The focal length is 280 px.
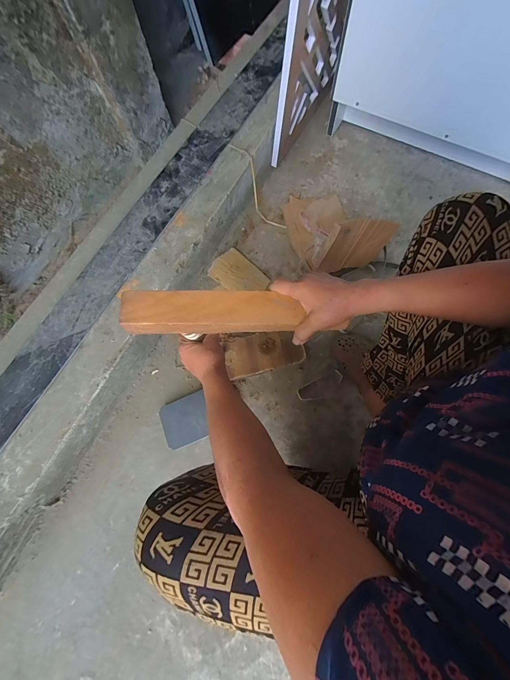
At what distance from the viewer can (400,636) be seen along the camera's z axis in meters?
0.119

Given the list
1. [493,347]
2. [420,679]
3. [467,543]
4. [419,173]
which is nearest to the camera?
[420,679]

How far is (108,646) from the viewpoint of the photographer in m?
0.542

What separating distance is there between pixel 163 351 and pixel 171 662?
590 mm

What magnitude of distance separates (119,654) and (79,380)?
0.523 meters

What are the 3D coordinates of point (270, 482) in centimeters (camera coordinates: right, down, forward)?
(1.3, 12.0, 23.8)

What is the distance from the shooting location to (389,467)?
213 millimetres

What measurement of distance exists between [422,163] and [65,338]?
1.046 metres

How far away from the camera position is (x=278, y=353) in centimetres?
66.0

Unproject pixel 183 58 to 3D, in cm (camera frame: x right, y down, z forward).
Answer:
(-27.6, -108.3, 108.8)

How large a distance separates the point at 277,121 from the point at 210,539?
840 millimetres

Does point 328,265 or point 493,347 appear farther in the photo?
point 328,265

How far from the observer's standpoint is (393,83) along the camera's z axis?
28.88 inches

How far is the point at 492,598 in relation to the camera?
4.67 inches

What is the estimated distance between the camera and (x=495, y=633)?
10.9cm

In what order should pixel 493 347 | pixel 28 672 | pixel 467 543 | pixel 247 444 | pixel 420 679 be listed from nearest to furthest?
pixel 420 679 < pixel 467 543 < pixel 247 444 < pixel 493 347 < pixel 28 672

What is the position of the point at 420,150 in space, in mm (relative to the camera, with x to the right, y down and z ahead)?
(489, -559, 837)

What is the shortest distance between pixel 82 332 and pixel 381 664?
62.8 centimetres

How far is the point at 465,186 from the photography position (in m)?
0.802

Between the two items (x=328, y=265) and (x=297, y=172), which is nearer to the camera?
(x=328, y=265)

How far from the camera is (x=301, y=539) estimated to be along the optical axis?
181 mm

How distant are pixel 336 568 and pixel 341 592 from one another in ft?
0.043

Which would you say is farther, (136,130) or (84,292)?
(136,130)
